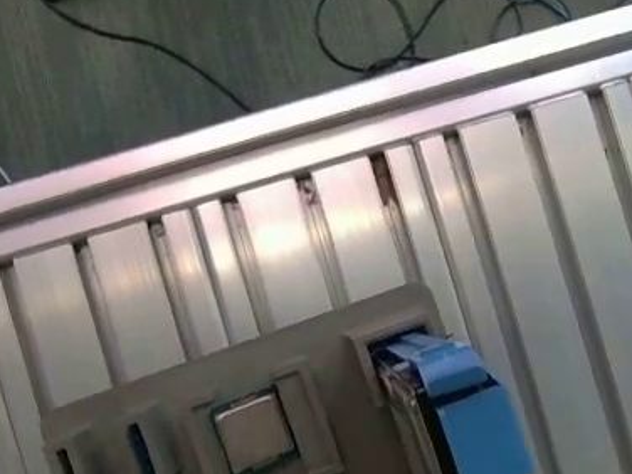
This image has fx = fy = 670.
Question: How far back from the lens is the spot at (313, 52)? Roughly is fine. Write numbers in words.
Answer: one hundred twenty-three centimetres

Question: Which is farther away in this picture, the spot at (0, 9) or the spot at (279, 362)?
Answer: the spot at (0, 9)

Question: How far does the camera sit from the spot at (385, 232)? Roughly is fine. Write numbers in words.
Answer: thirty-five centimetres

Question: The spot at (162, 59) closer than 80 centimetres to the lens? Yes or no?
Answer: no

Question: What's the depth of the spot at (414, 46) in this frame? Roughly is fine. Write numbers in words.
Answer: one hundred twenty-three centimetres

